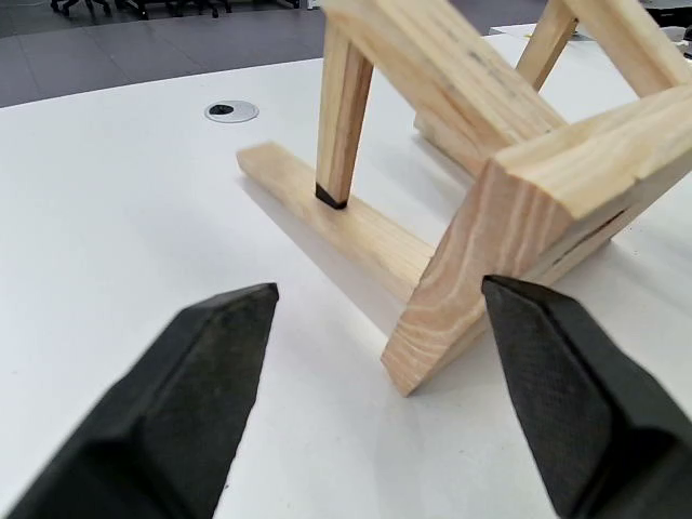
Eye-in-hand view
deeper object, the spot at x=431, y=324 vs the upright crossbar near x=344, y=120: The upright crossbar near x=344, y=120.
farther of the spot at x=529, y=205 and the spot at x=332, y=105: The spot at x=332, y=105.
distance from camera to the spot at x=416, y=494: 154 millimetres.
